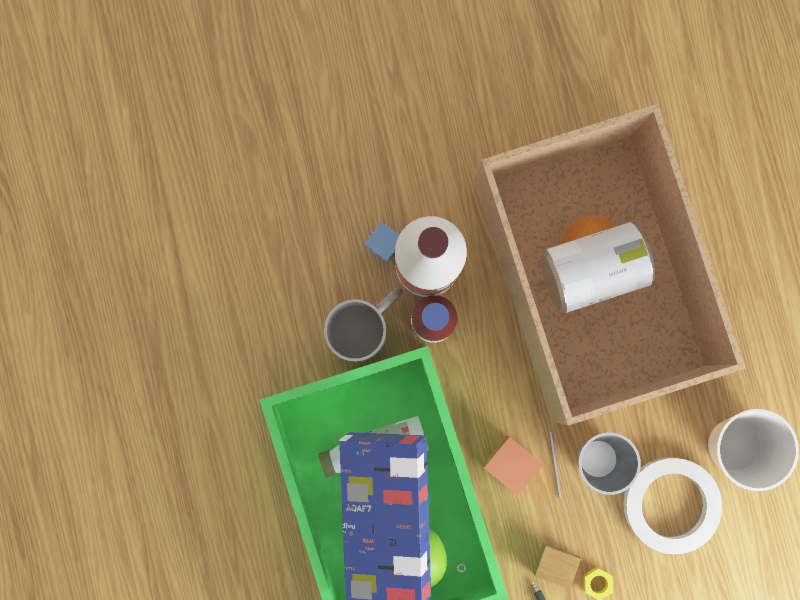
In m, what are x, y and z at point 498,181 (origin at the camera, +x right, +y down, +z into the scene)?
(0.117, -0.141, 1.767)

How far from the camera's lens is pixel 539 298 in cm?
176.0

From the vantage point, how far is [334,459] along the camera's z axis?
1715 millimetres

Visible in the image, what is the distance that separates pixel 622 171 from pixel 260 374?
19.41 inches

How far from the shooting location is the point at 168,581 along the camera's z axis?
5.726 feet

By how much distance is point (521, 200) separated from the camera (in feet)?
5.795

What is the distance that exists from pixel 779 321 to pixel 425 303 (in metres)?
0.436

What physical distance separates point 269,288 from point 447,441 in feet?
0.911

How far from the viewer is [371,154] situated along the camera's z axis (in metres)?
1.772

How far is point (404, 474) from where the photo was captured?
161.5 centimetres

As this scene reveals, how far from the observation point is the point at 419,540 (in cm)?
162.2

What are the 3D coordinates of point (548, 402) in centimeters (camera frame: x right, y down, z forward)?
(17.2, 11.9, 172.1)

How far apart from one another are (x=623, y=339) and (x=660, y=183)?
196mm

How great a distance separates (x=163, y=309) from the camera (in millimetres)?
1762

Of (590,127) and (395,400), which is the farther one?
(395,400)

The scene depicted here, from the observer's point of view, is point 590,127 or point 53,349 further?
point 53,349

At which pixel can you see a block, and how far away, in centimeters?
(382,242), 173.3 centimeters

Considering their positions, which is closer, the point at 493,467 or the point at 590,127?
the point at 590,127
